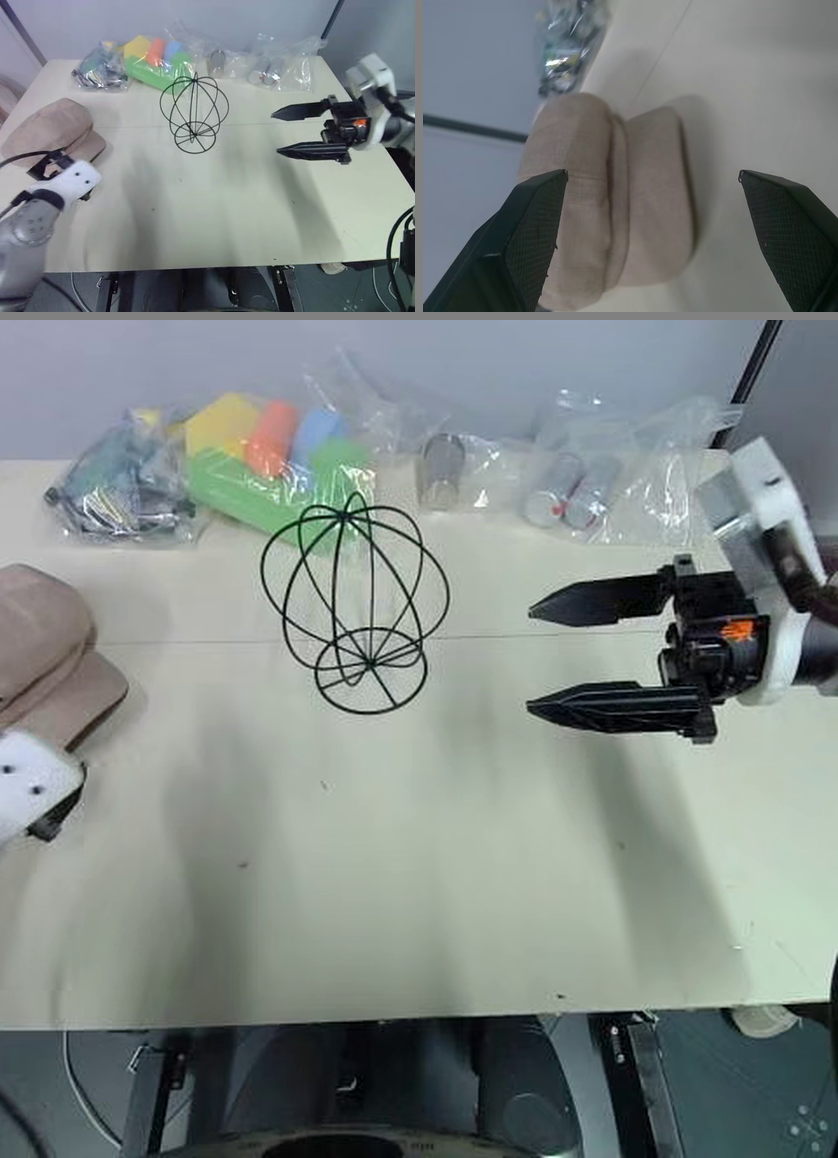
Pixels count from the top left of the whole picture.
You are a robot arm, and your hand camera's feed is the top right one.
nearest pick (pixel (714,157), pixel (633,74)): Pixel (714,157)
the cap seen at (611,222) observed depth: 21.7 centimetres
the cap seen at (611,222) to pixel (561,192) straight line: 12.7 centimetres
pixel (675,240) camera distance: 21.0 centimetres
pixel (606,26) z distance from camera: 43.4 centimetres
